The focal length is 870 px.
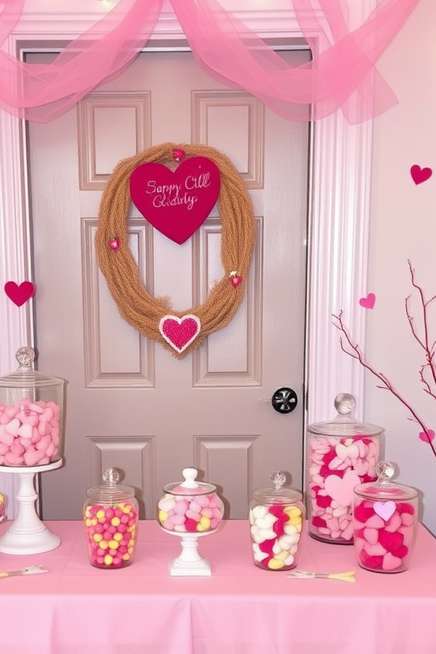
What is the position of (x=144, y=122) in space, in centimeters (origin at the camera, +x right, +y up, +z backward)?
(-22, 59, -260)

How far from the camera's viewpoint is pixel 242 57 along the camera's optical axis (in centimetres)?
235

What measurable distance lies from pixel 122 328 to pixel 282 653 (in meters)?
1.14

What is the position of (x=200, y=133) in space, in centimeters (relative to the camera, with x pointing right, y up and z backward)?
(-5, 56, -261)

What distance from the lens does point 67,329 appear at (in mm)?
2612

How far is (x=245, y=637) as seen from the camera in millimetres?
1845

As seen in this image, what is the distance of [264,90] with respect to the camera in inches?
93.2

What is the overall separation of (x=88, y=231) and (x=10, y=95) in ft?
1.50

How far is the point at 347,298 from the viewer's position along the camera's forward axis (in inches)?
99.7

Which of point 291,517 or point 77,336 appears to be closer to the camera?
point 291,517

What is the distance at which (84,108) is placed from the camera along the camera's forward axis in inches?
102

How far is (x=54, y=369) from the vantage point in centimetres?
262

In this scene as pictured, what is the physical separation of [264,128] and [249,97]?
0.10 meters

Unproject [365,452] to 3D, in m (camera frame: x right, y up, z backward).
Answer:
(0.37, -0.32, -2.18)

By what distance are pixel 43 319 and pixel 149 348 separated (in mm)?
329

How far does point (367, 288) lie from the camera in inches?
100

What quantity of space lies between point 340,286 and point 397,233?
22 cm

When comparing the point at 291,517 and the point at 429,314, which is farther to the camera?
the point at 429,314

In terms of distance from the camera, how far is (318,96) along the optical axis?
2.37m

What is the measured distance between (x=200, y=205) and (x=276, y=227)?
24cm

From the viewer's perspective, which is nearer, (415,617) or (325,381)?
(415,617)
